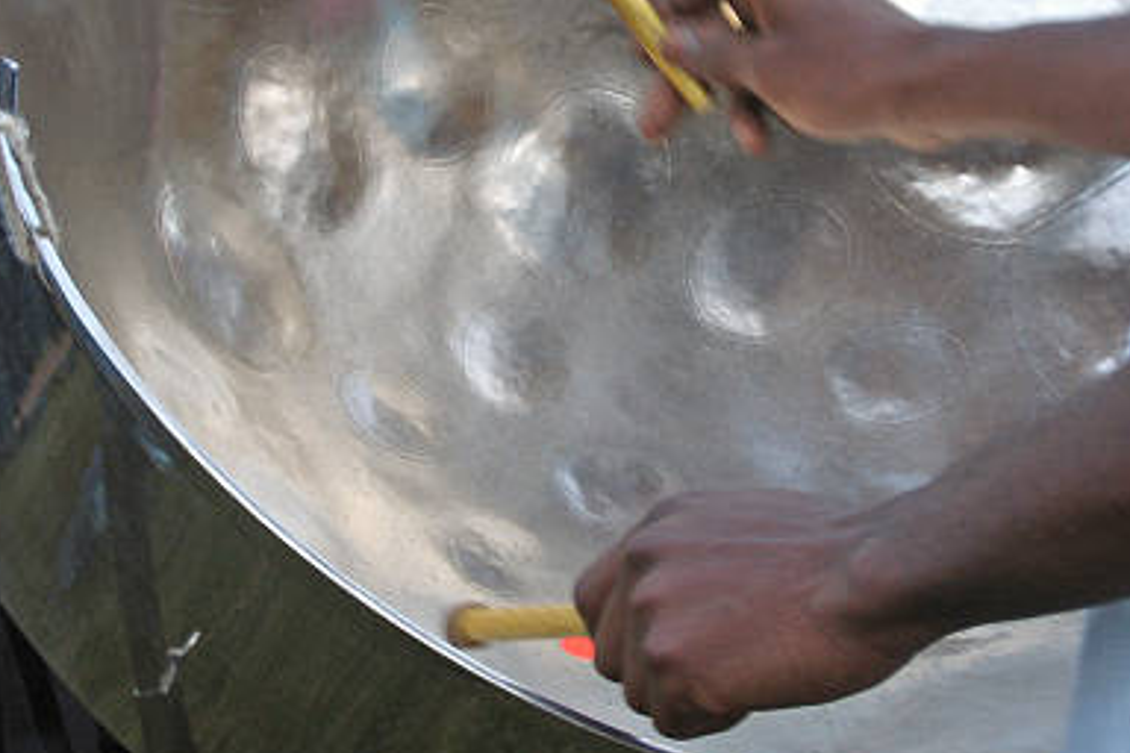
If I'm looking through this camera, how far away is the drum edge lip at (189,445)? 4.2ft.
Need depth of the drumstick with rubber tip at (510,625) from the camera. 4.7ft.
is the camera less than 9ft away from the surface at (528,163) Yep.
Which of these is closer to the viewer: the surface at (763,569) or the surface at (587,86)? The surface at (763,569).
So how far away from us is the surface at (316,248) in this picture? 5.7ft.
I want to know how far the drumstick with rubber tip at (510,625) is from the drum edge lip at (189,445). 0.7ft.
